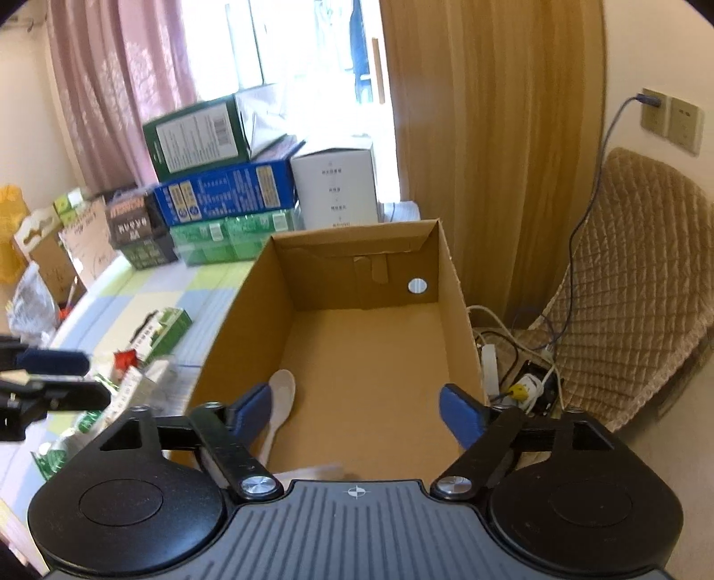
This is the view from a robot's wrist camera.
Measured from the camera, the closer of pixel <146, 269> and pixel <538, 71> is pixel <538, 71>.
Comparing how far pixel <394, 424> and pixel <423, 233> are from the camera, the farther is pixel <423, 233>.
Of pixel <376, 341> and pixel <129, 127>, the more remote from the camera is pixel <129, 127>.
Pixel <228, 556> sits 1.5 in from the camera.
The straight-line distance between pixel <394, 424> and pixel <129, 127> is 72.1 in.
